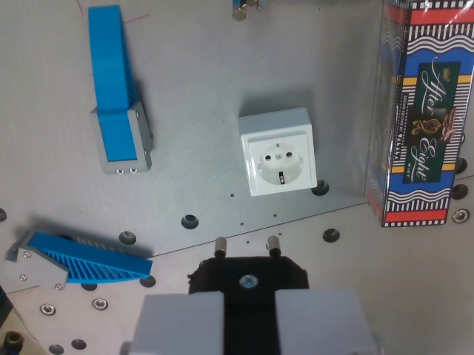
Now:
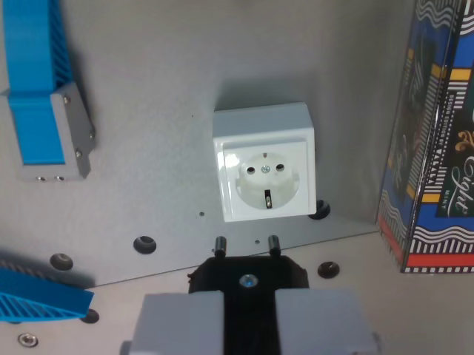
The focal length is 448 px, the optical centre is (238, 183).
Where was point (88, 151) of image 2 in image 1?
[150, 150]
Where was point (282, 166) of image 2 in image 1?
[290, 154]
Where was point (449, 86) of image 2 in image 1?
[402, 89]
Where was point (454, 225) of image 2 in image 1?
[417, 189]
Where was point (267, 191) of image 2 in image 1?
[281, 173]
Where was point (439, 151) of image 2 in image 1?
[400, 135]
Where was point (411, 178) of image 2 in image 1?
[383, 157]
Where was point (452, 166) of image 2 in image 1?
[410, 145]
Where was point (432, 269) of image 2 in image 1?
[405, 223]
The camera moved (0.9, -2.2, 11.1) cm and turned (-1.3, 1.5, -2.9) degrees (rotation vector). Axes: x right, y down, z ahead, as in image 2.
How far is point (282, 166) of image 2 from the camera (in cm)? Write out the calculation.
Match in image 1: (290, 154)
Lens distortion: small
With the camera's turn undone = (290, 154) rotated by (1.3, -1.5, 2.9) degrees = (280, 146)
Disparity in y = 146 − 166 = -20 px
Pixels from centre = 146 − 183 = -37 px
Depth = (focal length × move down − pixels from centre × move ahead) / disparity = (448 × (-2.2) − (-37) × 11.1) / (-20) = (-985.6 − (-410.7)) / (-20) = -574.9 / (-20) = 28.7 cm
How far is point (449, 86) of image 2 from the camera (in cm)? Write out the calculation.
Match in image 1: (402, 89)
Lens distortion: small
With the camera's turn undone = (402, 89) rotated by (1.3, -1.5, 2.9) degrees = (394, 87)
Disparity in x = 394 − 449 = -55 px
Pixels from centre = 394 − 238 = 156 px
Depth = (focal length × move right − pixels from centre × move ahead) / disparity = (448 × 0.9 − 156 × 11.1) / (-55) = (403.2 − 1731.6) / (-55) = -1328.4 / (-55) = 24.2 cm
